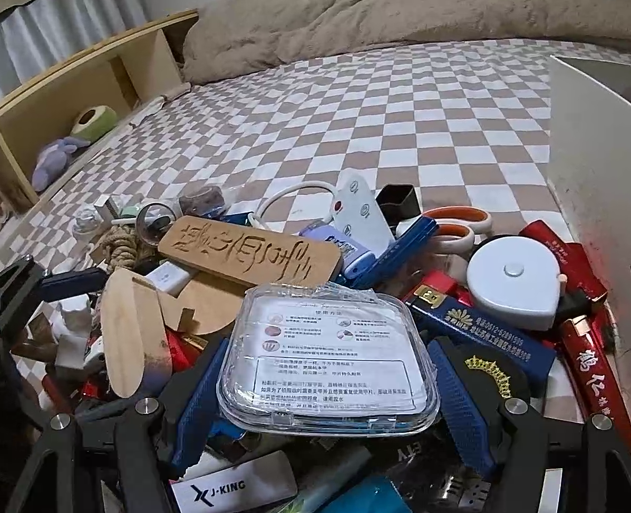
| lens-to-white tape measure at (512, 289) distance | 0.137m |
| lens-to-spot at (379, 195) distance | 0.231m |
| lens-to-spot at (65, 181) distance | 0.631m |
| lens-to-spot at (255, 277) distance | 0.205m |
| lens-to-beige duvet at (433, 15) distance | 0.661m |
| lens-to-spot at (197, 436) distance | 0.076m |
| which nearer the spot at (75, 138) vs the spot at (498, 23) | The spot at (498, 23) |
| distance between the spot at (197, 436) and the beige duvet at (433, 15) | 0.976m |
